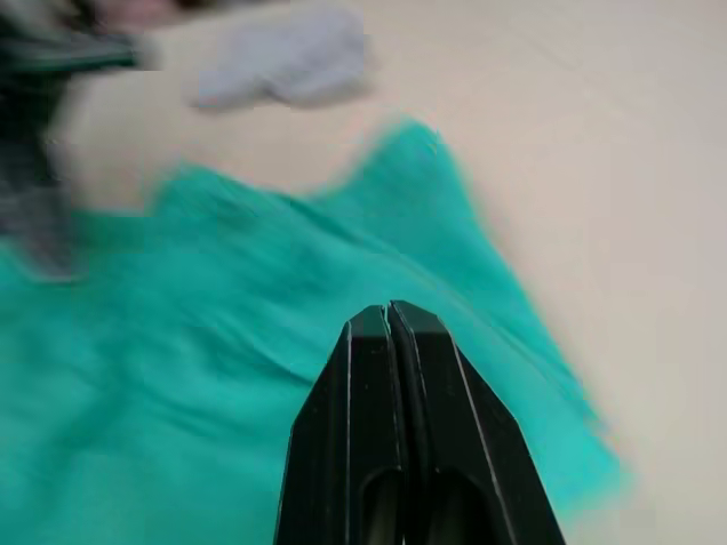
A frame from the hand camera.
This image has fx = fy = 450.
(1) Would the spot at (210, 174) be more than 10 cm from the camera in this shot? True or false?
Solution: True
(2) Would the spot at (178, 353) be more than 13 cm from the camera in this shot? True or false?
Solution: True
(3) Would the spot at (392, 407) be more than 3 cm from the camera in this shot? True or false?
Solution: True
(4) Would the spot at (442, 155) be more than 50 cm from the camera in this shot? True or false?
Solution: False
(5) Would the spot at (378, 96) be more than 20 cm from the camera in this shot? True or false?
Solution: True
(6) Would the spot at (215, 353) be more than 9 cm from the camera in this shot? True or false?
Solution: True
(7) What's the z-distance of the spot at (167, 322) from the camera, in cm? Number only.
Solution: 19.7
